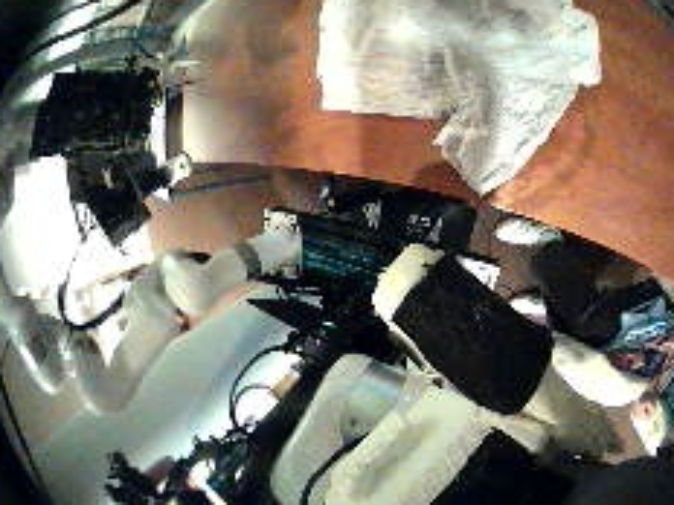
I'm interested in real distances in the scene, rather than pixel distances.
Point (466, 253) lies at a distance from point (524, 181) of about 7 in.
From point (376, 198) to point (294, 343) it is 23 in.
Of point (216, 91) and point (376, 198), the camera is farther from point (376, 198).
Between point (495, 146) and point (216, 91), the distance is 28 in.
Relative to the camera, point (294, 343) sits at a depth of 14 in.
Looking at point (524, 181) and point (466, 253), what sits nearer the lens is point (524, 181).
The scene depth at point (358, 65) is 11 in.
